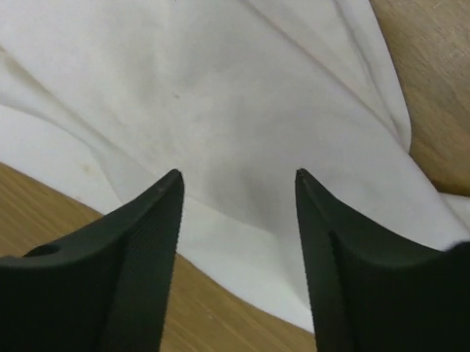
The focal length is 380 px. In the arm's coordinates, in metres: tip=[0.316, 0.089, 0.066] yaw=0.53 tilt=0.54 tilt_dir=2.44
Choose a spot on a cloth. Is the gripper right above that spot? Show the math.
Cloth: at (129, 37)
Going straight down, the gripper lands at: (253, 145)
Offset right in the picture ≈ -0.054 m
Offset up in the picture ≈ 0.049 m
Picture right, in the arm's axes = (cos(yaw), sin(yaw)) = (cos(0.53), sin(0.53)) = (0.863, 0.506)
Picture up, in the arm's axes = (-sin(yaw), cos(yaw)) = (-0.506, 0.863)
Move = offset right · picture right + offset up · picture up = -0.054 · (0.863, 0.506) + 0.049 · (-0.506, 0.863) = (-0.071, 0.015) m
Target = tip + move = (0.316, 0.089) + (-0.071, 0.015) = (0.245, 0.104) m
Distance to move = √((-0.071)² + 0.015²) = 0.073 m
Lined up (within 0.02 m)? 0.073 ≥ 0.02, so no
